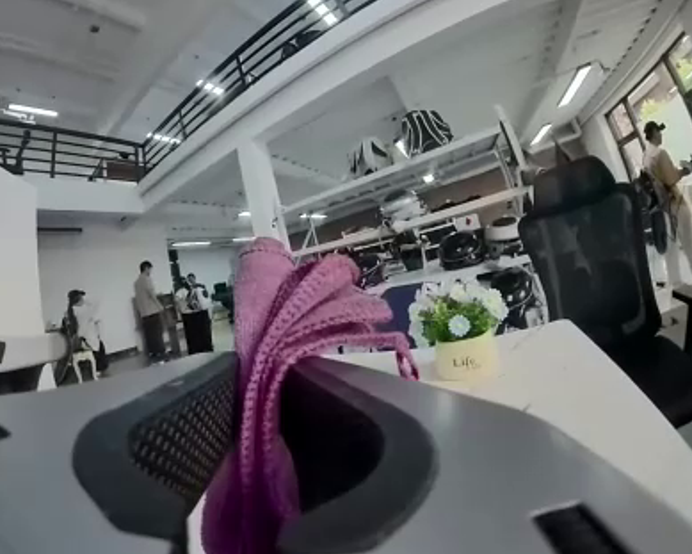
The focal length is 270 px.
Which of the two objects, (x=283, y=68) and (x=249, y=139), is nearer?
(x=283, y=68)

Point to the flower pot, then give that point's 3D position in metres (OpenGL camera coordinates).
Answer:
(465,362), at (0.228, -0.163, -0.525)

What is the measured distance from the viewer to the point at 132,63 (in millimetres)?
3000

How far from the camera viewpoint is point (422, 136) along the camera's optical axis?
5.887 ft

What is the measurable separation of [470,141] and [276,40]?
7.995 ft

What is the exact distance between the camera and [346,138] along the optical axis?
3.39m

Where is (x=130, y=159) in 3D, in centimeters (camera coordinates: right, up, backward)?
(-373.9, 200.6, -340.5)

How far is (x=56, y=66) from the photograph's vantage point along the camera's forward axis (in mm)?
2162

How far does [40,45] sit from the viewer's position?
1.55 metres

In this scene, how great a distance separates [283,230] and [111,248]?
3.67 meters

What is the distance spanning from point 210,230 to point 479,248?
457.1 cm

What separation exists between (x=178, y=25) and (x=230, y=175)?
2.73 m

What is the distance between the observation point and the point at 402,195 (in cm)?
200.1

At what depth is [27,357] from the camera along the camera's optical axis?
121 millimetres

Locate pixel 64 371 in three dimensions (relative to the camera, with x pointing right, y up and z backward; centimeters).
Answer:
(-327.7, -141.7, -215.4)

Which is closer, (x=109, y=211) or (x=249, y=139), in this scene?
(x=249, y=139)

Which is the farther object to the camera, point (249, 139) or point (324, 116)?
point (324, 116)

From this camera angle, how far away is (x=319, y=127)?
290.6 centimetres
